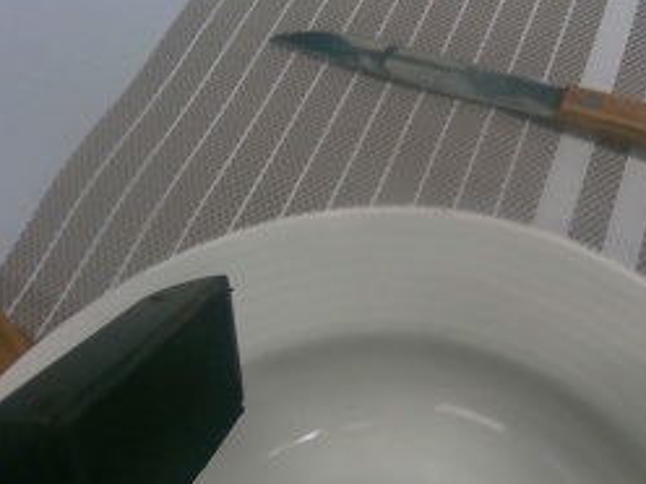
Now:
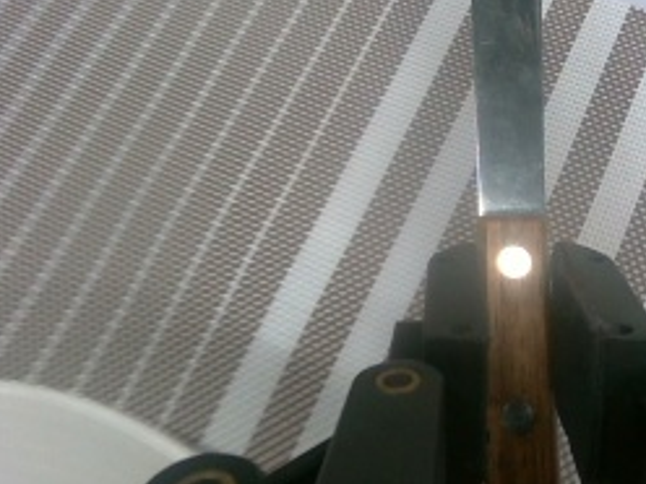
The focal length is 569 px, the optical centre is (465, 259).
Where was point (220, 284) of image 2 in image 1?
[495, 181]
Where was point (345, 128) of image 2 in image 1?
[571, 61]
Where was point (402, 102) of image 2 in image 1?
[613, 40]
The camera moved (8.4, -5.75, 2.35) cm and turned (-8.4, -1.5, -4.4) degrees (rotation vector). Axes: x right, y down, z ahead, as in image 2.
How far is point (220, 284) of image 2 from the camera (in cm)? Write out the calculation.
Match in image 1: (495, 181)
Lens distortion: small
Corrected for the turn = (495, 181) rotated by (8.4, 1.5, 4.4) degrees = (521, 97)
Disparity in x = 521 - 220 = 301 px
Pixels from centre = 521 - 465 = 56 px
Depth = (focal length * move right - pixels from centre * move ahead) / disparity = (569 * 8.4 - 56 * 2.35) / 301 = (4779.6 - 131.6) / 301 = 4648 / 301 = 15.4 cm
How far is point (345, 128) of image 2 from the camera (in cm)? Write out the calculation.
Match in image 1: (571, 61)
Lens distortion: small
Corrected for the turn = (571, 61) rotated by (8.4, 1.5, 4.4) degrees = (613, -29)
Disparity in x = 613 - 345 = 268 px
Pixels from centre = 613 - 465 = 148 px
Depth = (focal length * move right - pixels from centre * move ahead) / disparity = (569 * 8.4 - 148 * 2.35) / 268 = (4779.6 - 347.8) / 268 = 4431.8 / 268 = 16.5 cm
